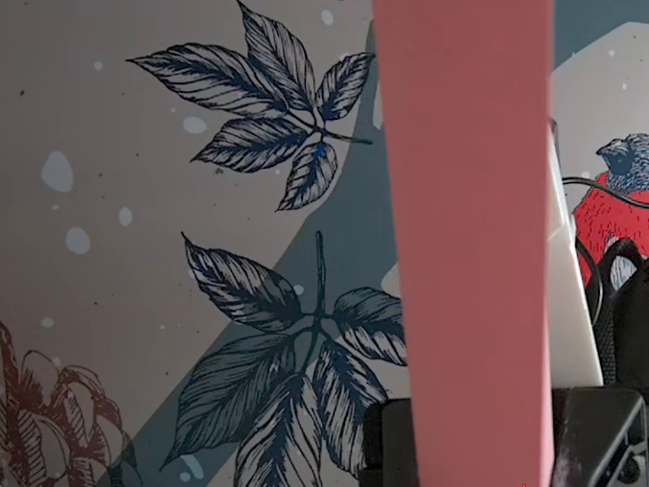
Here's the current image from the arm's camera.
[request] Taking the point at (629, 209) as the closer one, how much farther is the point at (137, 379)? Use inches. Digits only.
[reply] 4.9
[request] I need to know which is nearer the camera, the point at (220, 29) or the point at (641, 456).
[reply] point at (641, 456)
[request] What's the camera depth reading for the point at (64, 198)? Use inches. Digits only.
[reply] 28.9
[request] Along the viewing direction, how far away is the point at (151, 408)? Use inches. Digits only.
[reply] 28.7
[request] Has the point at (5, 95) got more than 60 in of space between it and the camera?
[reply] no
